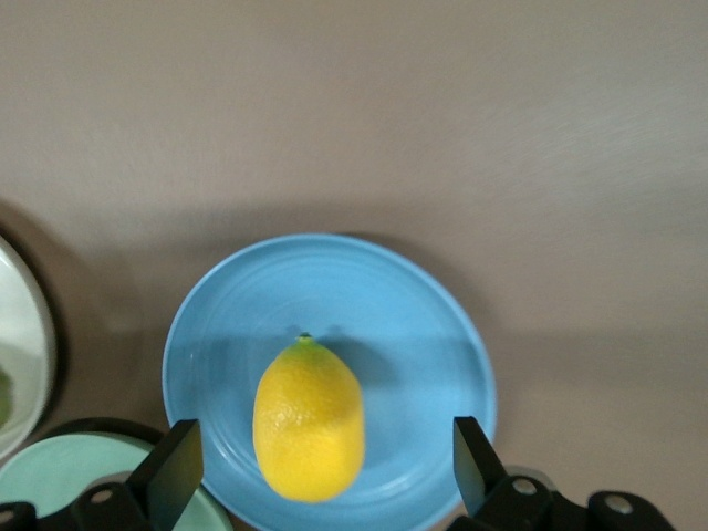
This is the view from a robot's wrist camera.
**Question:** End effector frame, image vertical: up or down toward the blue plate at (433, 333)?
**Answer:** Up.

**Question:** Figure out the distance from the fingertips to the lemon. Measure in cm.
**Answer:** Roughly 6.0 centimeters.

**Question:** What direction, left or right, puts the gripper in line with the blue plate?
**Answer:** Right.

**Question:** Depth of the blue plate from the viewer (cm)?
**Answer:** Roughly 25.2 centimeters.

